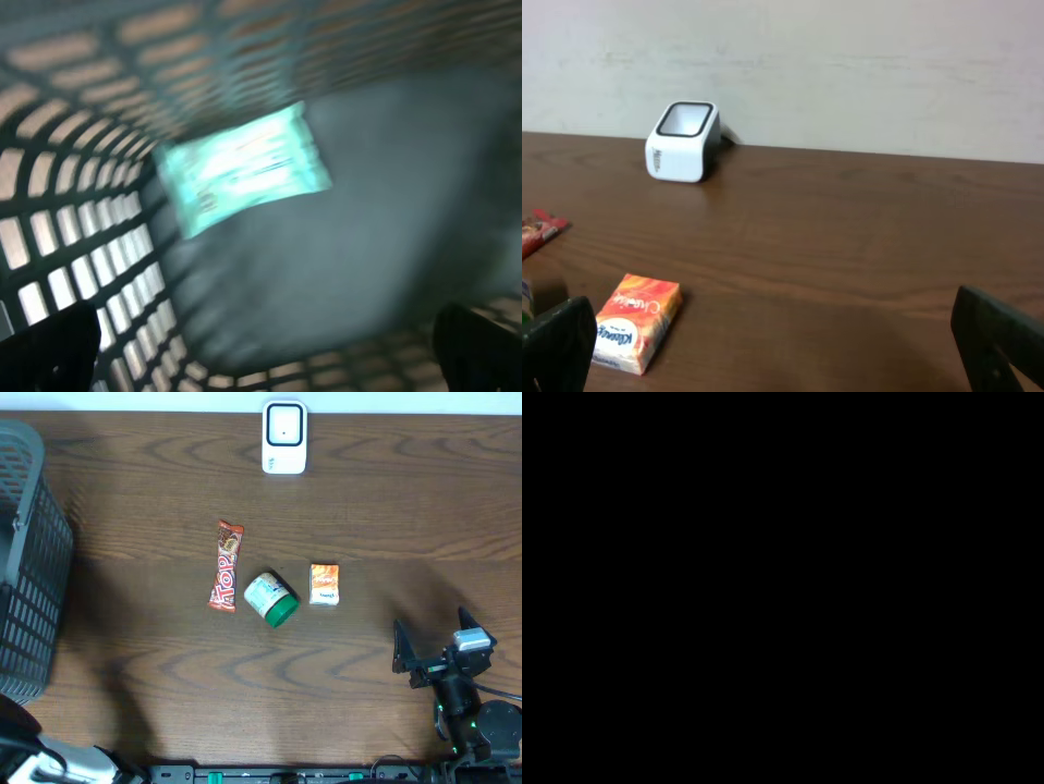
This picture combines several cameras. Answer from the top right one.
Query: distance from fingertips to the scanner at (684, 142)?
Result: ~42.7 centimeters.
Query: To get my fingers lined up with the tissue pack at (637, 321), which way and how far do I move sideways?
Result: Left: 10.1 centimeters.
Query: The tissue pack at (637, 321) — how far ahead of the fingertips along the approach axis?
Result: ~13.1 centimeters.
